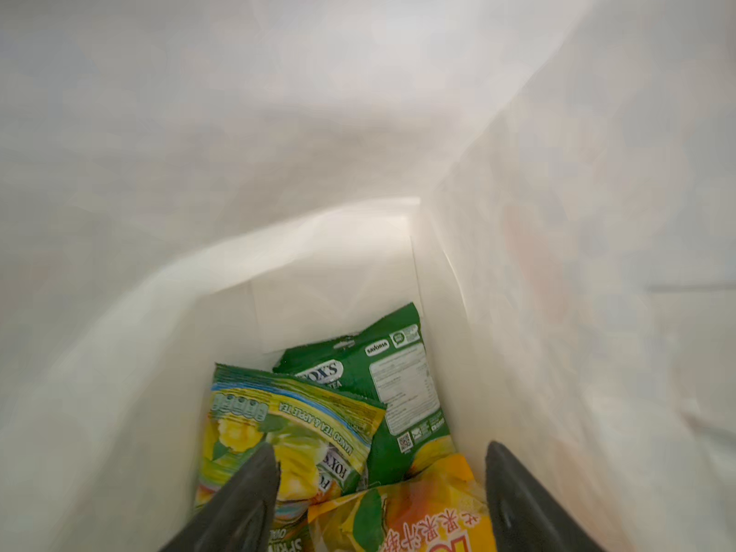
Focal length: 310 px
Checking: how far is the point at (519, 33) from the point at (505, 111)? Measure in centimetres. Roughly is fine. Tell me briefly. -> 3 centimeters
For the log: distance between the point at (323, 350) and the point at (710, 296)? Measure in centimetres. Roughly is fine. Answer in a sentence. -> It's about 24 centimeters.
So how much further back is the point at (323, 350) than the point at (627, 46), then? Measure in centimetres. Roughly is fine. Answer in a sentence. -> That's about 20 centimeters.
